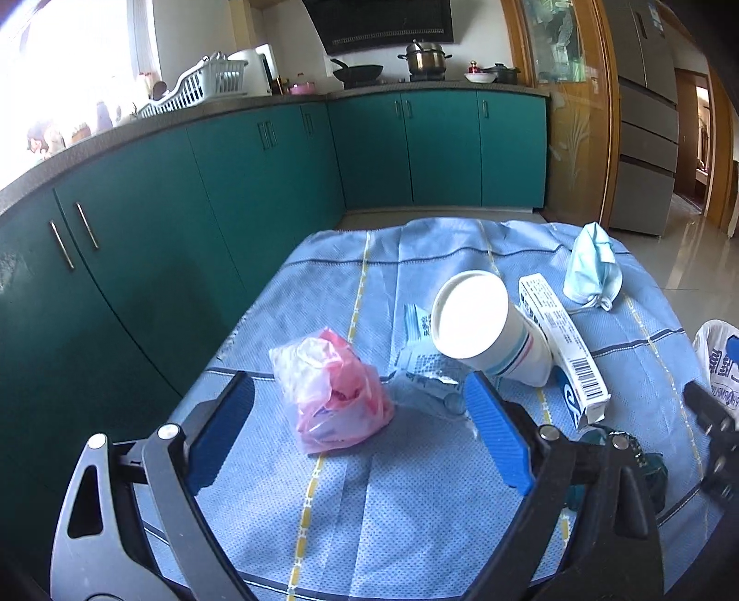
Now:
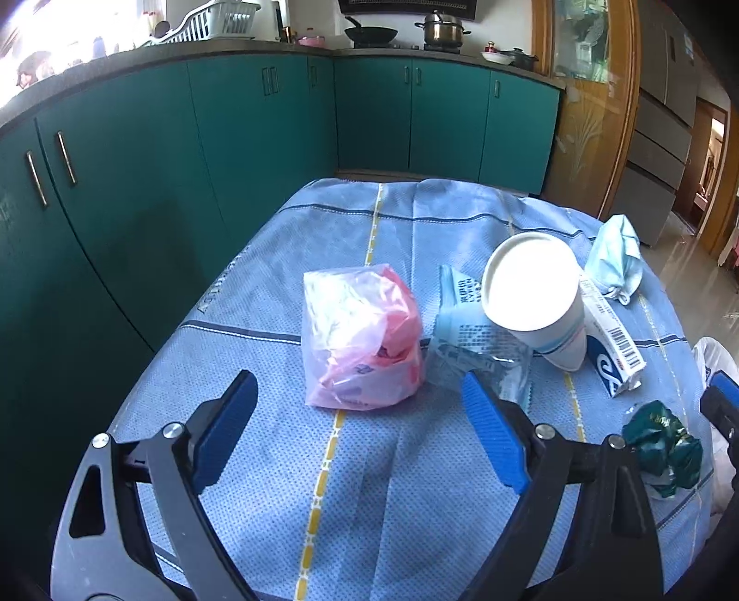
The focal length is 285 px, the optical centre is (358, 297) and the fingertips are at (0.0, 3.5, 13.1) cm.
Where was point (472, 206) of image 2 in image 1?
[453, 241]
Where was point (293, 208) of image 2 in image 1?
[293, 264]
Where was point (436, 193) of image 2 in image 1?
[420, 233]
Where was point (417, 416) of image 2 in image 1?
[392, 433]
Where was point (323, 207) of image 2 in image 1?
[318, 261]
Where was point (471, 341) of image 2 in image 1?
[425, 368]
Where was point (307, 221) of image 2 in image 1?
[305, 275]
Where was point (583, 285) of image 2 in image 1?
[541, 306]
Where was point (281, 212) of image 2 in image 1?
[283, 269]
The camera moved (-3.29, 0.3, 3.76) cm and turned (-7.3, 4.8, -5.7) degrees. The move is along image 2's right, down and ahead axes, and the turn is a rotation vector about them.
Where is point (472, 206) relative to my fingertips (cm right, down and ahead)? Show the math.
In image 1: (453, 241)
Lens distortion: too large to triangulate
Estimated depth ≈ 29.5 cm
Right of the camera ≈ 13.1 cm
Down from the camera ≈ -10.3 cm
From the fingertips = (right, down, depth) − fingertips = (13.1, -10.3, 29.5) − (0.0, 3.5, 13.1) = (13.1, -13.8, 16.4) cm
Between the fingers? no
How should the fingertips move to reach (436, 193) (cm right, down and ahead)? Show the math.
In image 1: (420, 233)
Lens distortion: too large to triangulate
Estimated depth ≈ 32.1 cm
Right of the camera ≈ 9.5 cm
Down from the camera ≈ -12.7 cm
From the fingertips = (right, down, depth) − fingertips = (9.5, -12.7, 32.1) − (0.0, 3.5, 13.1) = (9.5, -16.2, 19.0) cm
Between the fingers? no
